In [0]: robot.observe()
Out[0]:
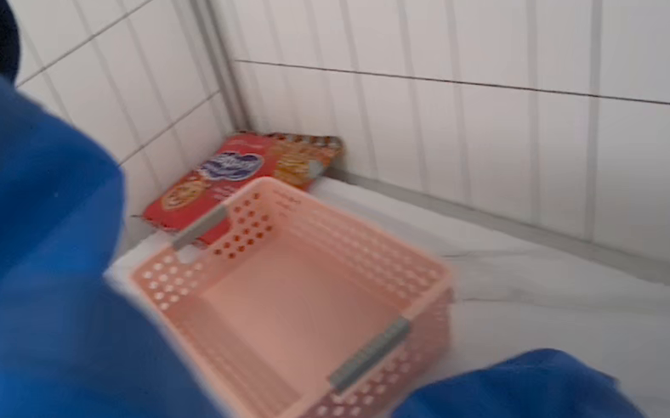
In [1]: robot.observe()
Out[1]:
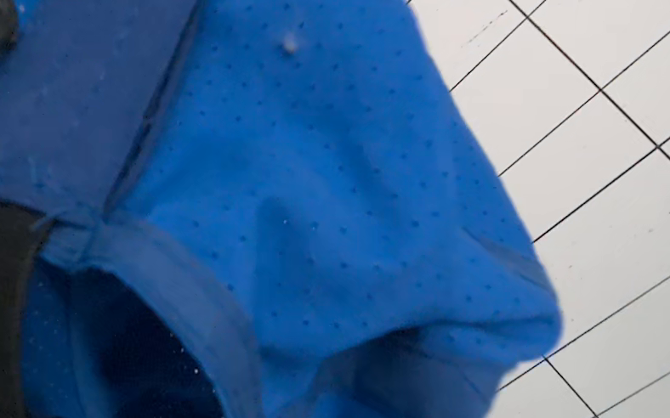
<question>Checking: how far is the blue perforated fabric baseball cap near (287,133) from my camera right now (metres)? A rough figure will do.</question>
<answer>0.10 m.</answer>
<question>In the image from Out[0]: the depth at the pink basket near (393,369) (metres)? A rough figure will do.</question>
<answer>0.50 m.</answer>
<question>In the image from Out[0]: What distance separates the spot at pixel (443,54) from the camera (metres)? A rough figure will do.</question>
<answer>0.64 m.</answer>
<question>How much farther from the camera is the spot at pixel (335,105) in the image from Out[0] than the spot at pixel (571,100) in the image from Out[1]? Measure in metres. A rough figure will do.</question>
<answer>0.28 m.</answer>
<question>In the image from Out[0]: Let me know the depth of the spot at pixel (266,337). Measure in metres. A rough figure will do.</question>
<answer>0.60 m.</answer>
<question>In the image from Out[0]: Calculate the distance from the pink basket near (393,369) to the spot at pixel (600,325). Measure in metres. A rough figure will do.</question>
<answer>0.18 m.</answer>
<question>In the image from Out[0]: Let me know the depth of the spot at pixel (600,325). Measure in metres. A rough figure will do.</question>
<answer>0.54 m.</answer>
